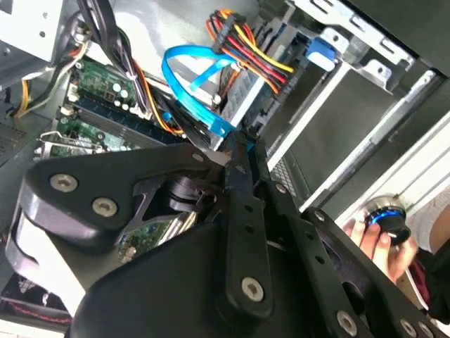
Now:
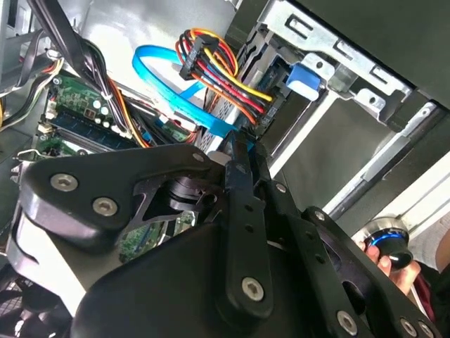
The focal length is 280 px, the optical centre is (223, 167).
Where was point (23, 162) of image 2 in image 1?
[45, 143]
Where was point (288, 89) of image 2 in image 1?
[307, 61]
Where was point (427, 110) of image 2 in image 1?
[428, 78]
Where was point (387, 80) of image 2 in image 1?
[394, 50]
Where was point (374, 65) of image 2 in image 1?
[383, 36]
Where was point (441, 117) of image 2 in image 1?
[439, 84]
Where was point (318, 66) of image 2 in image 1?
[334, 39]
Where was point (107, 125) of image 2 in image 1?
[126, 108]
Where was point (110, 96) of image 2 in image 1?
[135, 76]
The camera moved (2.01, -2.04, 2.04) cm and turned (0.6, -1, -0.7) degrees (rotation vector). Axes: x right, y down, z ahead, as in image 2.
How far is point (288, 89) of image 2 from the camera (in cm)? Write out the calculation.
In image 1: (307, 61)
Lens distortion: small
Corrected for the turn = (307, 61) rotated by (-0.6, 1, 0.7) degrees = (313, 65)
Parallax in x = 313 - 288 = 25 px
Pixels from centre = 313 - 223 = 90 px
Depth = (focal length * move right - pixels from centre * move ahead) / parallax = (280 * 2.01 - 90 * 2.04) / 25 = (562.8 - 183.6) / 25 = 379.2 / 25 = 15.2 cm
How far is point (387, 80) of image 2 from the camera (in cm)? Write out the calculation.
In image 1: (394, 50)
Lens distortion: small
Corrected for the turn = (394, 50) rotated by (-0.6, 1, 0.7) degrees = (401, 54)
Parallax in y = 54 - 80 = -26 px
Pixels from centre = 54 - 167 = -113 px
Depth = (focal length * move down - pixels from centre * move ahead) / parallax = (280 * (-2.04) - (-113) * 2.04) / (-26) = (-571.2 - (-230.52)) / (-26) = -340.68 / (-26) = 13.1 cm
